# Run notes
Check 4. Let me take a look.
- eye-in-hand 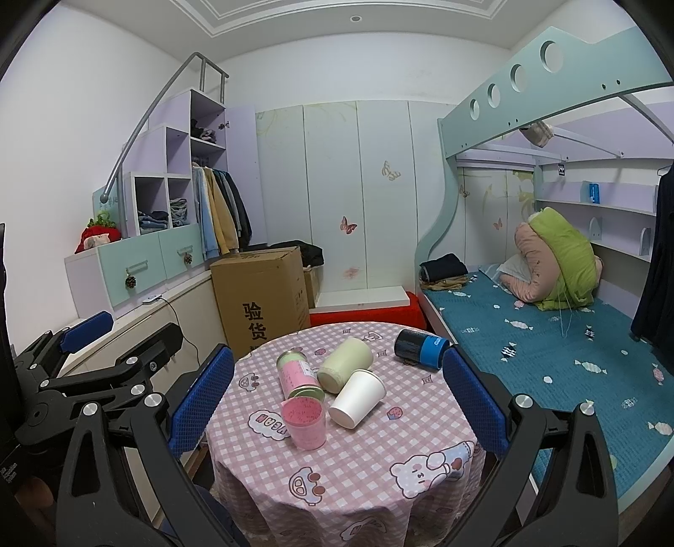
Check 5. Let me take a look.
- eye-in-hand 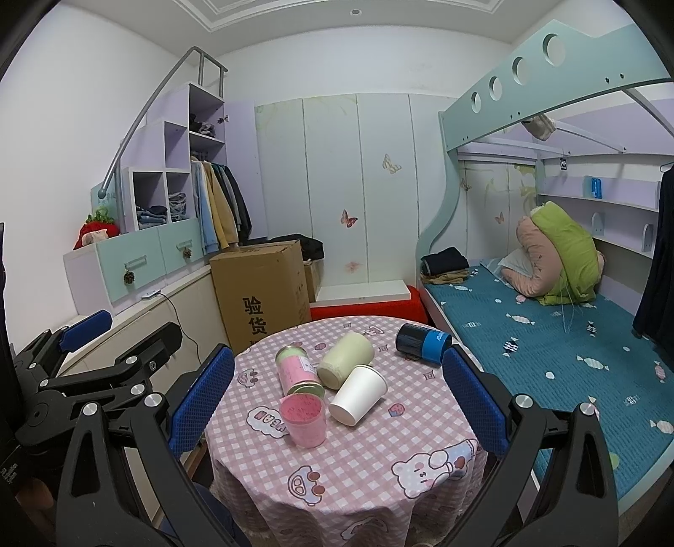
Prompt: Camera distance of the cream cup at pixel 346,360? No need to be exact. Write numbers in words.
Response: forty-five centimetres

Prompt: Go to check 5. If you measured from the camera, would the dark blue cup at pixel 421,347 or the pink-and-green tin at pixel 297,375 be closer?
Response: the pink-and-green tin

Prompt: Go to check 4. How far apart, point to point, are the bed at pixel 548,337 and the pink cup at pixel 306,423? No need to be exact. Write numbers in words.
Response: one hundred twenty centimetres

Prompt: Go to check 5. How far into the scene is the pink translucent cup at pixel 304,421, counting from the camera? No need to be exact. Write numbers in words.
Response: thirty-one centimetres

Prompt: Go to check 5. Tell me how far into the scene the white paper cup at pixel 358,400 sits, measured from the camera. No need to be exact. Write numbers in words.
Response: thirty-six centimetres

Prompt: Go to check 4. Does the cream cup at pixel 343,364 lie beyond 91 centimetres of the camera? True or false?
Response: false

